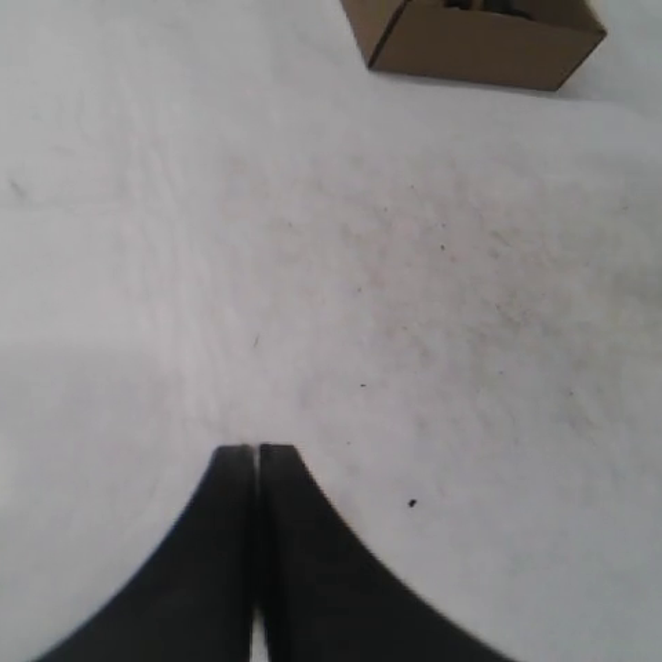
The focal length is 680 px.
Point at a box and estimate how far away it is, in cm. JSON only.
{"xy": [477, 42], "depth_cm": 42.1}
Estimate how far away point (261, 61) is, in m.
0.40
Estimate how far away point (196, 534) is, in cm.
8.5
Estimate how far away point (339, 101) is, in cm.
40.4
